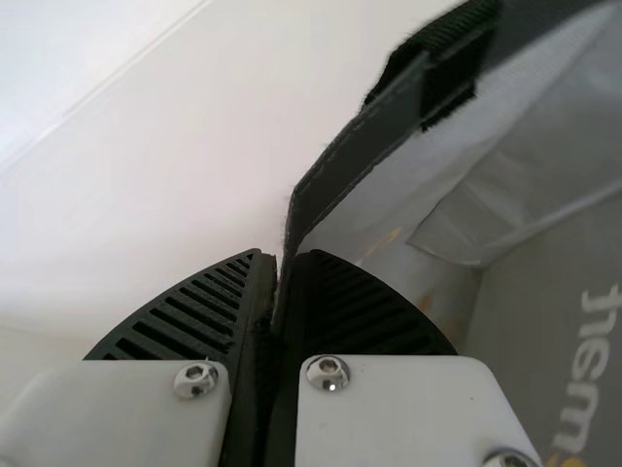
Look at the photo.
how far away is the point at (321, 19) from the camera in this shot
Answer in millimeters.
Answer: 365mm or so.
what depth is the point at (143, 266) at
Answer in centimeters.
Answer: The camera is 41.0cm from the point at (143, 266).
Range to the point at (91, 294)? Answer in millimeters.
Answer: Its depth is about 409mm.
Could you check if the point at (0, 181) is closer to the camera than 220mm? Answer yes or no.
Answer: no
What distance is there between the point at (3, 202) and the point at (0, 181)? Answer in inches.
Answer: Just about 0.9in.
